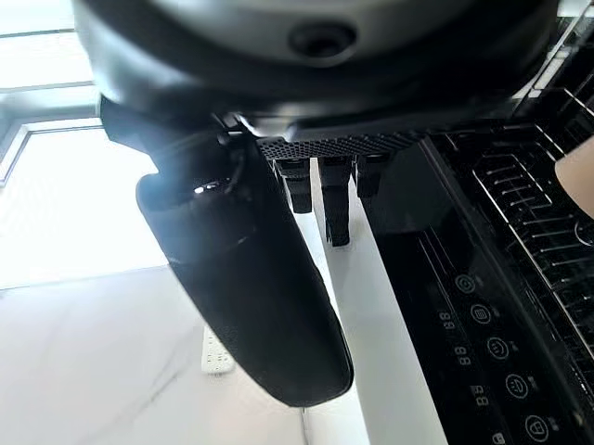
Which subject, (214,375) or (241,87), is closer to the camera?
(241,87)

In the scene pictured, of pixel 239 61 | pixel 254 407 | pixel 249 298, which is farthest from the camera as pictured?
pixel 254 407

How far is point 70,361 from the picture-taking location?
63.0 centimetres

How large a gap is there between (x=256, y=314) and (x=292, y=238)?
20 mm

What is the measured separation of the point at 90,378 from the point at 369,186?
75.9 cm

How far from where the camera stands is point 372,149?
0.248ft

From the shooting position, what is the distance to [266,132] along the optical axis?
0.057 m

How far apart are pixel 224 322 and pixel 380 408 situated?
13.1 centimetres

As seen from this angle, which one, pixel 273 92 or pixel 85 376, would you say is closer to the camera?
pixel 273 92

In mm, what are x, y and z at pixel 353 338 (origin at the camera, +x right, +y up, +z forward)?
(33, -61, 160)

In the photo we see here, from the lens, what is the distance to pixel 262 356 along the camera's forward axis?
0.074m

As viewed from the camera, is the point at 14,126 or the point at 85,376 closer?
the point at 85,376

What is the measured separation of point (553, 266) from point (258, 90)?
0.349 m

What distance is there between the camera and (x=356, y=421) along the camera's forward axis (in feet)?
0.540

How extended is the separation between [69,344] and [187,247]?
822 mm

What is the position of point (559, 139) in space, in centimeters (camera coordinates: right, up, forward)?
(32.1, 11.3, 33.8)

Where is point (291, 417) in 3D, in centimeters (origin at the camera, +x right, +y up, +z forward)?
(-0.9, -38.8, 58.6)

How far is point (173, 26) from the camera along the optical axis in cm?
4.1

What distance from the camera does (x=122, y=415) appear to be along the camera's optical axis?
57.7 centimetres

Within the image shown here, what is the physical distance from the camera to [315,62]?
0.045 meters

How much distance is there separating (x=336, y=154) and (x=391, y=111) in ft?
0.108

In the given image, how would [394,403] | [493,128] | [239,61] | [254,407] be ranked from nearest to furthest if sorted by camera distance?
[239,61]
[394,403]
[493,128]
[254,407]

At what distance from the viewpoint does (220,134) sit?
5.5cm
